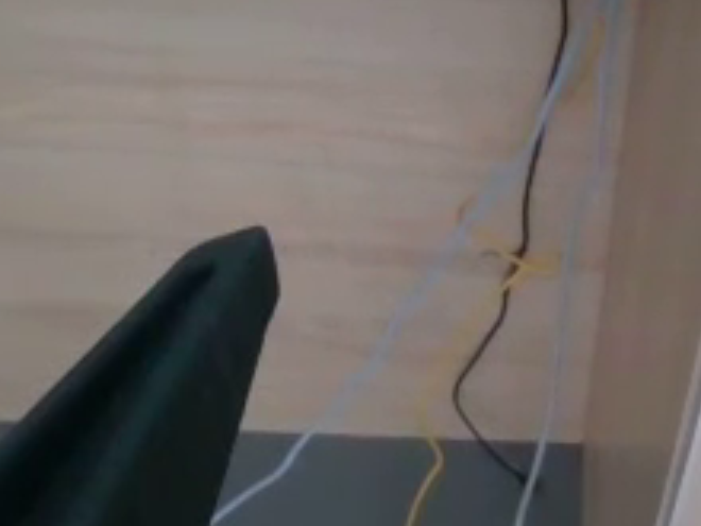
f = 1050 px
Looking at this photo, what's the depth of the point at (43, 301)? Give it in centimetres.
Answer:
Approx. 120.1 cm
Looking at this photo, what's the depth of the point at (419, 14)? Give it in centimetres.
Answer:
Approx. 87.2 cm
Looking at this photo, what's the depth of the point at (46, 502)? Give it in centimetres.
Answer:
Approx. 9.5 cm
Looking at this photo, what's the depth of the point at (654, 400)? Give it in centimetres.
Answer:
Approx. 57.2 cm
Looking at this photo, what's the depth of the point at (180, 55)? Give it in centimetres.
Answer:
Approx. 94.6 cm
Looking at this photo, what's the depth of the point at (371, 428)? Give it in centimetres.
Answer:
Approx. 127.8 cm
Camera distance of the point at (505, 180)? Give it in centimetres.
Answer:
Approx. 97.3 cm
